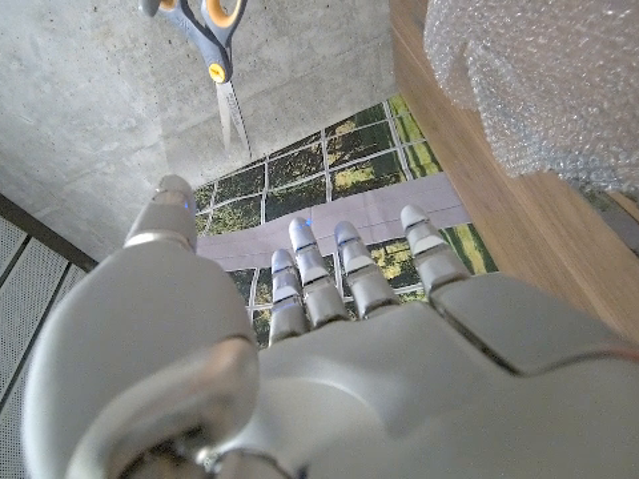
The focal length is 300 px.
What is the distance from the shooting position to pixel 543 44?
0.926ft

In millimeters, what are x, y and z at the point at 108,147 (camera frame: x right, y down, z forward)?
(-772, -312, 983)

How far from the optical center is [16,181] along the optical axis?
102.3cm

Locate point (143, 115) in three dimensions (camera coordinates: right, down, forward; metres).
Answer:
(-0.593, -0.384, 0.922)

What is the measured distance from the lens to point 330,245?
0.714 m

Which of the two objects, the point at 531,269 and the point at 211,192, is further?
the point at 211,192

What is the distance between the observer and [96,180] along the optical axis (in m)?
1.070

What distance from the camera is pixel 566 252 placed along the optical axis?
0.382 metres

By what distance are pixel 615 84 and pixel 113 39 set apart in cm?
103.1

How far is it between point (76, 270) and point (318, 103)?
1.345 metres

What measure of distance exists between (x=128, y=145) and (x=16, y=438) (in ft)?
3.496

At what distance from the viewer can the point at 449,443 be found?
0.053 m

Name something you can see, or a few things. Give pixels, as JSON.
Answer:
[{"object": "blades", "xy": [232, 113]}]

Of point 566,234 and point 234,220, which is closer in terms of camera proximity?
point 566,234

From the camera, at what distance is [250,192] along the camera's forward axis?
93.3 cm

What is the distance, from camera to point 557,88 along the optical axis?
12.22 inches

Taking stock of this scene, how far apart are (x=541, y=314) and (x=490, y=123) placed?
42.3 cm

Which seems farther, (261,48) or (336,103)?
(336,103)
